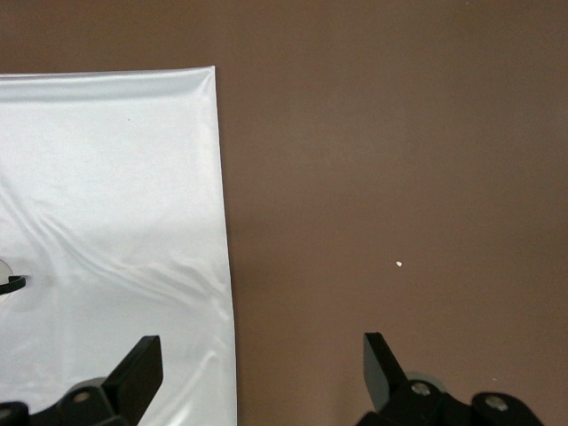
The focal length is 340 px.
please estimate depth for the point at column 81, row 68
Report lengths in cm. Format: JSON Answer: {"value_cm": 55.7}
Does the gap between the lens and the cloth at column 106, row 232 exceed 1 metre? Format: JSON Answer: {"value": false}
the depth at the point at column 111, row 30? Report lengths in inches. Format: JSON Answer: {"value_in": 21.7}
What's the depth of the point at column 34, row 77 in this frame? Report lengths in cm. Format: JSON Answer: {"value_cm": 55.4}
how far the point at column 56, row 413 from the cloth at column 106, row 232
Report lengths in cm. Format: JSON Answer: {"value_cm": 54.3}
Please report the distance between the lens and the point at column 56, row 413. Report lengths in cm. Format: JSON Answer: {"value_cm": 9.8}
